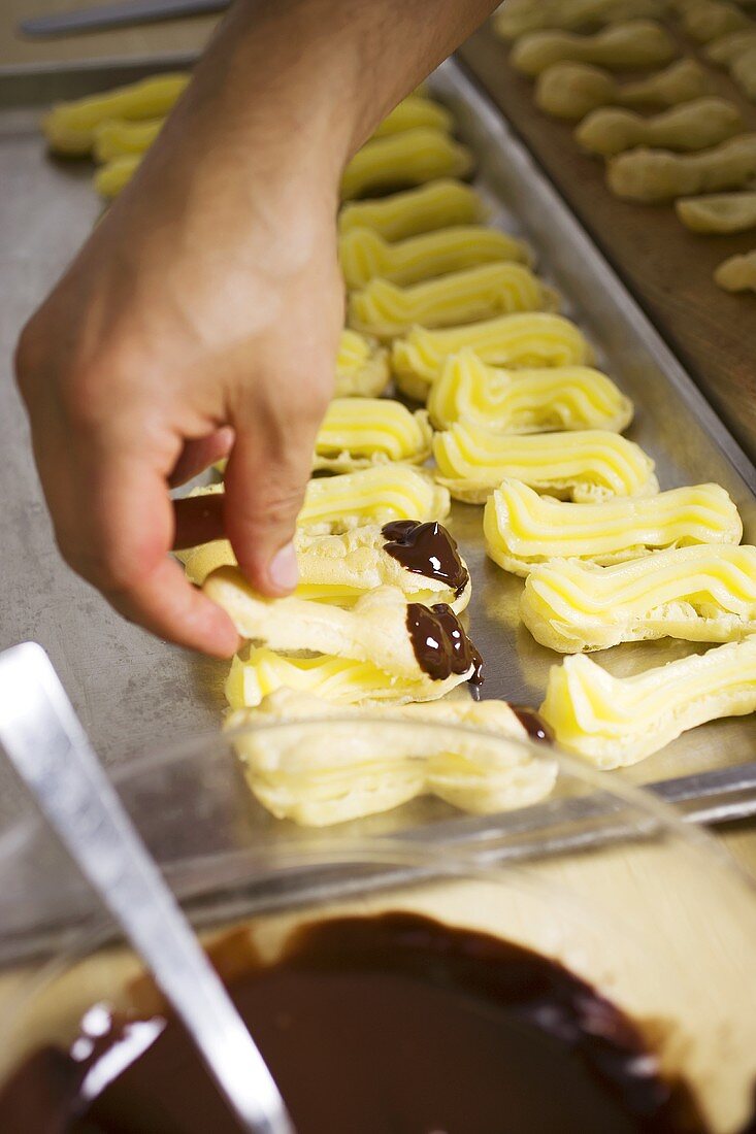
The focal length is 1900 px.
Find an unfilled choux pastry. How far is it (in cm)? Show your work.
Location: (386, 758)
Endpoints: (238, 753), (554, 762)
Apparent size = sqrt((554 - 238)**2 + (762 - 753)**2) = 316 px
True size ~ 10.5 cm
Distance from the camera = focal length * true size / apparent size = 1900 * 10.5 / 316 = 63.1 cm
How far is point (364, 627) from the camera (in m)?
0.725
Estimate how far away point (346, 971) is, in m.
0.564
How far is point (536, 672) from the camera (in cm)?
77.3
